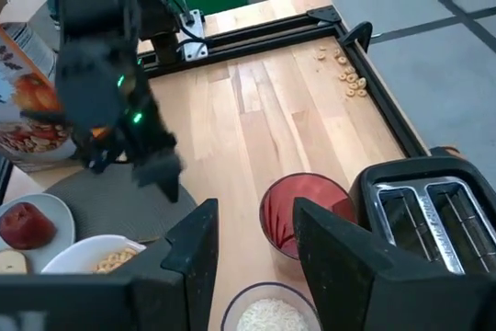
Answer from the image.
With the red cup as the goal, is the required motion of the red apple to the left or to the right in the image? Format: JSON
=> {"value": "right"}
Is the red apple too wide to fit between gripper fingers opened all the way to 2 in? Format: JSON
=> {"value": true}
